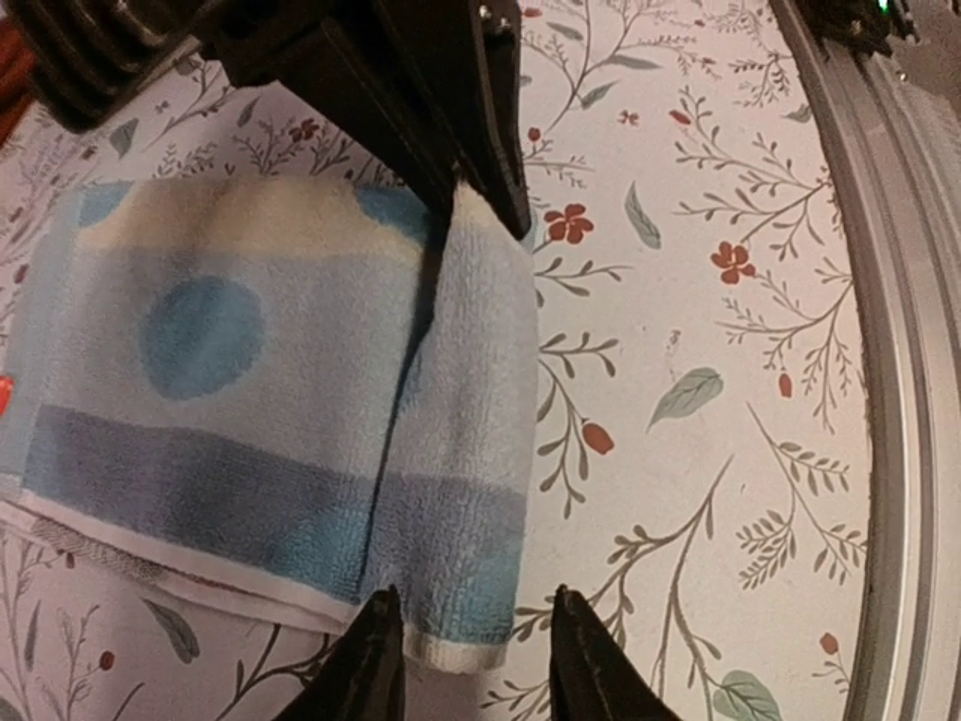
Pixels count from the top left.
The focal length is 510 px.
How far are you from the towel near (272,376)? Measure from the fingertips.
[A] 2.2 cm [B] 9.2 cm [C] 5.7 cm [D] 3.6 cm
B
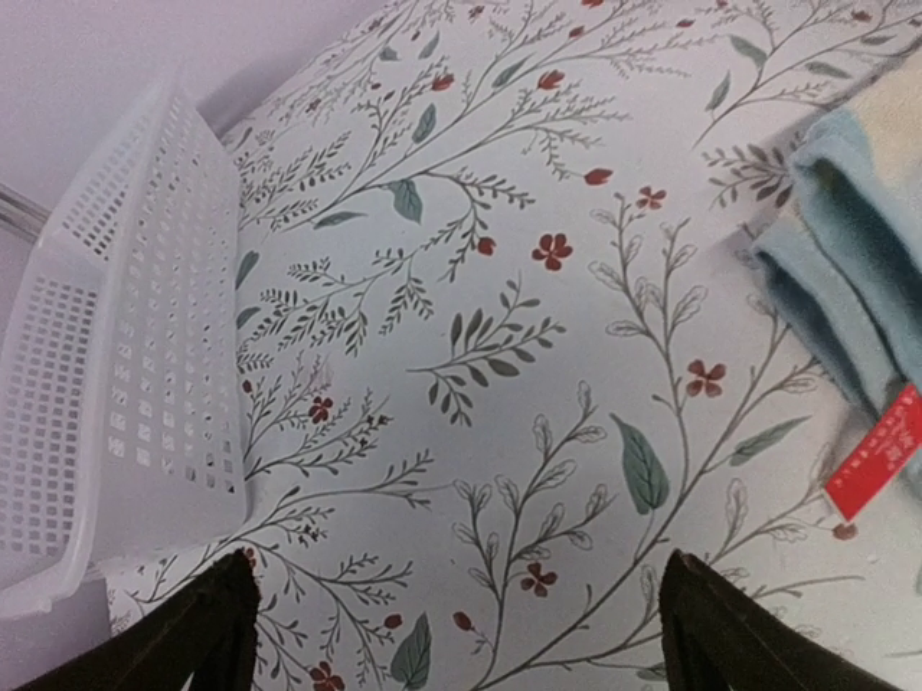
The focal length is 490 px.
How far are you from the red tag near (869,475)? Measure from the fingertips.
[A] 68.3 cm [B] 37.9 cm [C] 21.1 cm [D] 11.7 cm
D
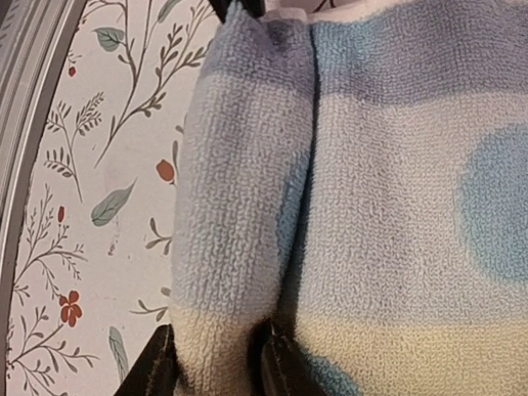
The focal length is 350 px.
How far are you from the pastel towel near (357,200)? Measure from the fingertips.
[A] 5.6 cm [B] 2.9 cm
A
